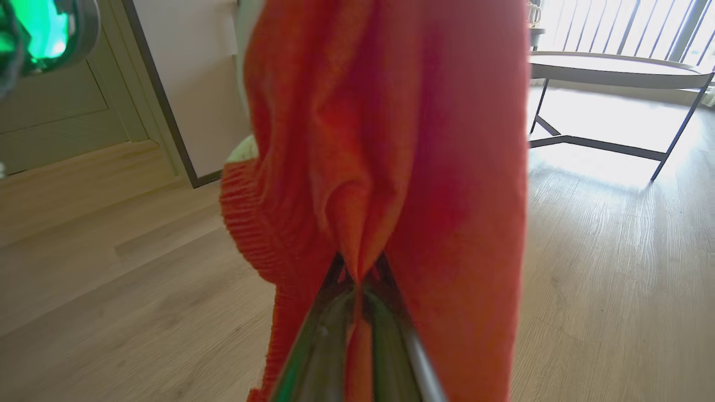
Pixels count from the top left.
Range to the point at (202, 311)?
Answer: About 70.5 centimetres.
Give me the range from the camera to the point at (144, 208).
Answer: About 116.0 centimetres.
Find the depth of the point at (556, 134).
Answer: About 136.8 centimetres.
